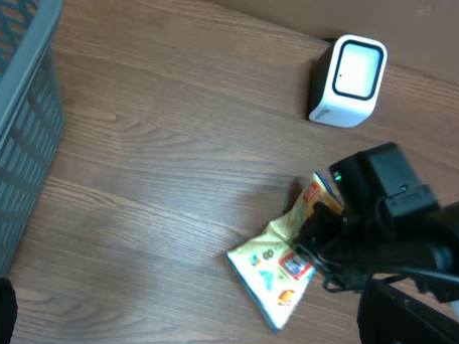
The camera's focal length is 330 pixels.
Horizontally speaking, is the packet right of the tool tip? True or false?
true
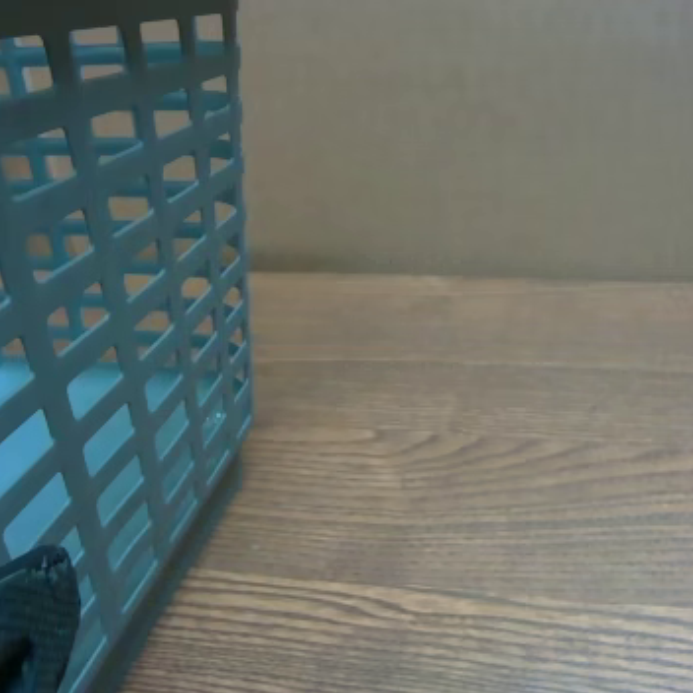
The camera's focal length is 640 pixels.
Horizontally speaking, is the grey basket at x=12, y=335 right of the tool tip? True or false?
false
